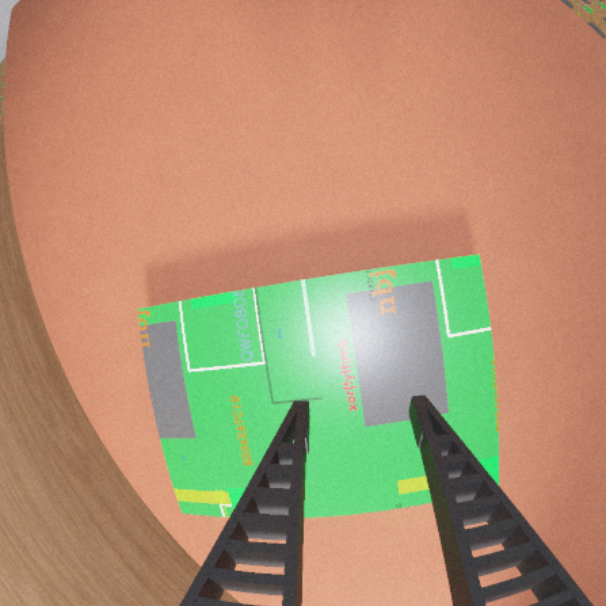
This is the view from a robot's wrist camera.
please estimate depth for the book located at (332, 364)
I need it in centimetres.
It's roughly 18.3 cm from the lens.
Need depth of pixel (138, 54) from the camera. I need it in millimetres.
241 mm from the camera.
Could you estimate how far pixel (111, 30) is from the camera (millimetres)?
Roughly 256 mm.
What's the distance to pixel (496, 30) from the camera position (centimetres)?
Looks like 18.5 cm.
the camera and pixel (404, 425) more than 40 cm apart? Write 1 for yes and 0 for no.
0
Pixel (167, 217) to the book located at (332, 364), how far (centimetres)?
15.6 cm or so.
